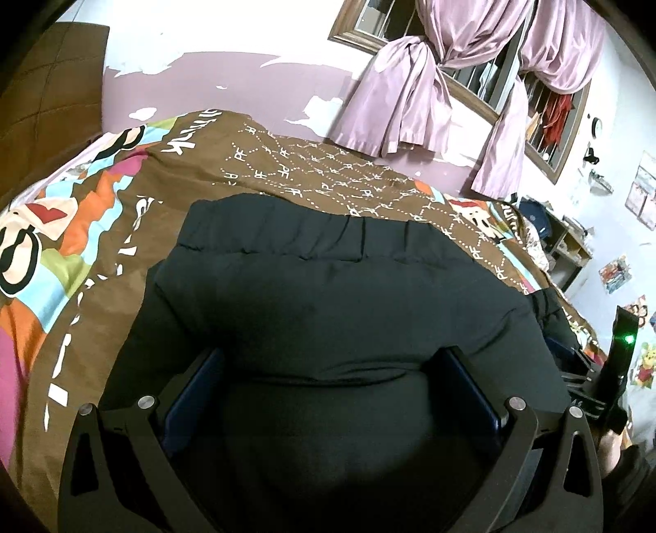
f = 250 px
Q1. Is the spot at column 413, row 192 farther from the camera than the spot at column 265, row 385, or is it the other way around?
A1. the spot at column 413, row 192

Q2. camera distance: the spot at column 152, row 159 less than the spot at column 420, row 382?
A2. no

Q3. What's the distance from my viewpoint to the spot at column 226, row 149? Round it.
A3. roughly 45 cm

